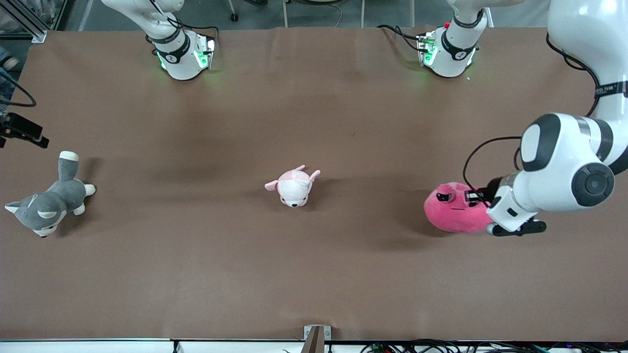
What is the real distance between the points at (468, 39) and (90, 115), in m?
1.415
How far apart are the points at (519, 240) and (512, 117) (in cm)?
46.7
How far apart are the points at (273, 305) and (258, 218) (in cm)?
28.0
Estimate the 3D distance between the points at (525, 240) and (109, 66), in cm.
168.1
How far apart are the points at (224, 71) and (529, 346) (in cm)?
139.8
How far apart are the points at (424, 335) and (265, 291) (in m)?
0.491
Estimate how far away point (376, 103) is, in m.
1.240
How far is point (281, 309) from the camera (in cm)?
99.1
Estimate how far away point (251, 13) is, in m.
2.500
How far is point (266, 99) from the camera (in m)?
1.255
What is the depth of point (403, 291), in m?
0.999
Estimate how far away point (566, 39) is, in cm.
58.2
